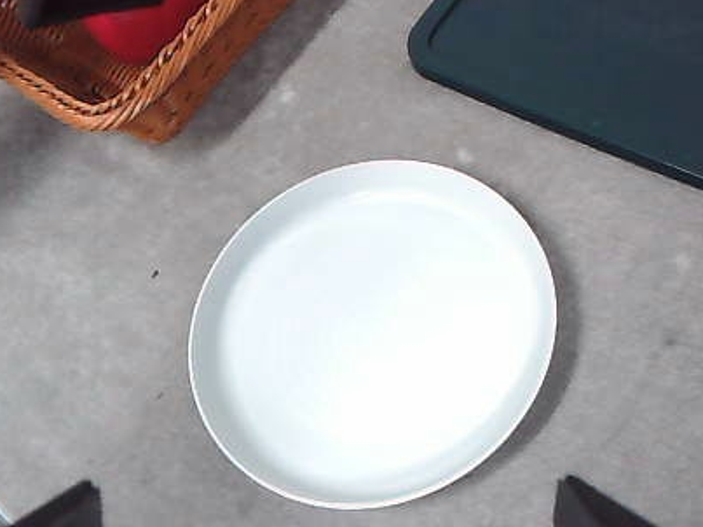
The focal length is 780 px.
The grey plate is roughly 7.3in across.
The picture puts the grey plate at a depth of 15.7in.
